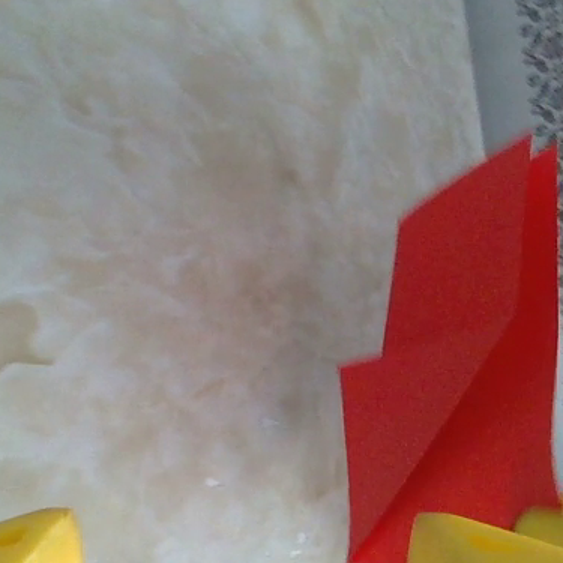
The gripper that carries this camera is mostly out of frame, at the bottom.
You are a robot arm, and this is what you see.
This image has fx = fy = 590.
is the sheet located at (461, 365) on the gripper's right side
yep
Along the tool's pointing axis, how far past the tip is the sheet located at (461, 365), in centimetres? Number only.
13.9
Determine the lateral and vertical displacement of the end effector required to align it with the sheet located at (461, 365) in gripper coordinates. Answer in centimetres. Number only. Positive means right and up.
[8.8, -4.8]
